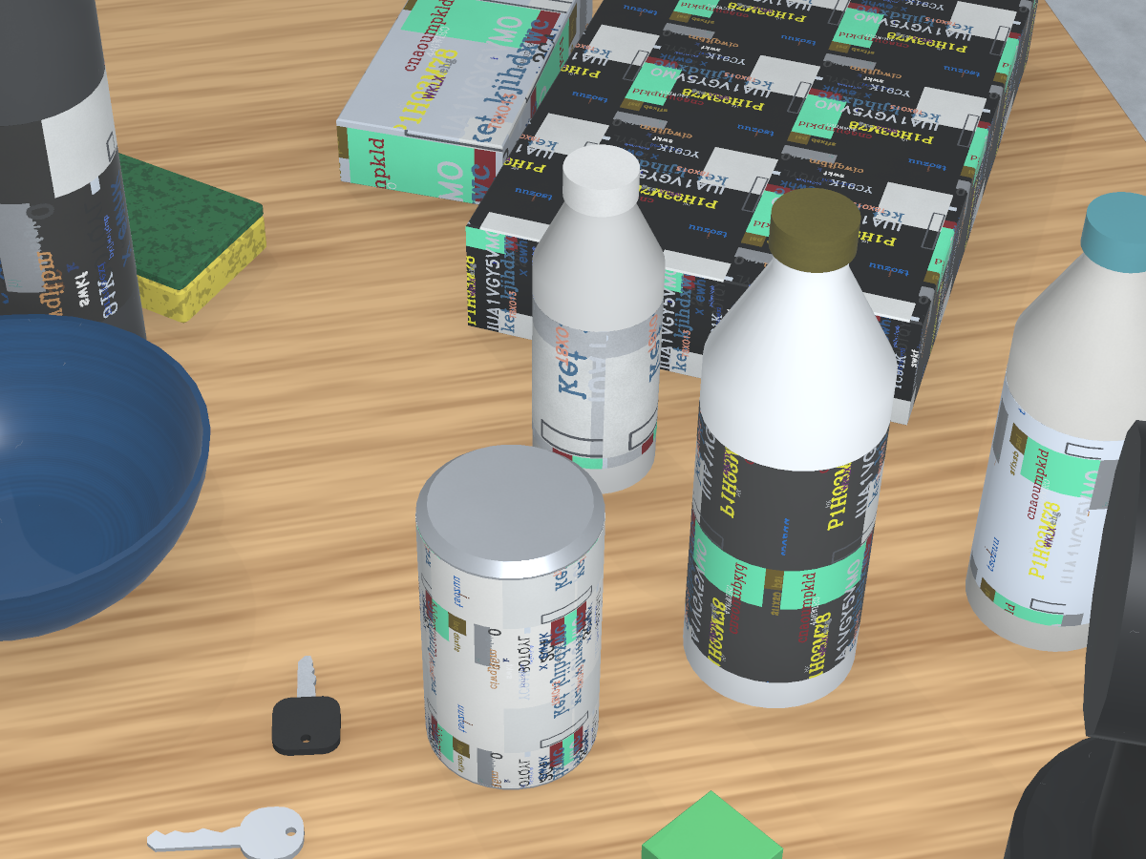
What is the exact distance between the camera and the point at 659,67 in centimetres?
108.3

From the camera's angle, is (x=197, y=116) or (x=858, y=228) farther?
(x=197, y=116)

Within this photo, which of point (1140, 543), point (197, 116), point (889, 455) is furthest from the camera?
point (197, 116)

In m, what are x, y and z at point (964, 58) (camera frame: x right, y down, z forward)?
(0.192, -0.182, 1.092)

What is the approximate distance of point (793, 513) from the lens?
0.790m

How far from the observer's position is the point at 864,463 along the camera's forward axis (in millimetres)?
785

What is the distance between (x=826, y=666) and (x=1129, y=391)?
158mm

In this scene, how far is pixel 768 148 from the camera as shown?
1.035 meters

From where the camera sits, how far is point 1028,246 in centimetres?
107.9

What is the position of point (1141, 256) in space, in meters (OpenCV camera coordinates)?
(0.198, -0.060, 0.772)

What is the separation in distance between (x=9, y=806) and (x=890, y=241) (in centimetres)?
44.5

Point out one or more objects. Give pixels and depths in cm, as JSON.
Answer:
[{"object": "key", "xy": [250, 836], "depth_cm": 81.0}]

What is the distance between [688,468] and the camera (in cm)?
96.1

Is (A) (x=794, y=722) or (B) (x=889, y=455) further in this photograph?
(B) (x=889, y=455)

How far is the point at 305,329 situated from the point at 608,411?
180 mm

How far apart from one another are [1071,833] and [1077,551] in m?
0.119

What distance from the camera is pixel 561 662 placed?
0.786 m

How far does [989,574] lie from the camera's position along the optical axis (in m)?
0.879
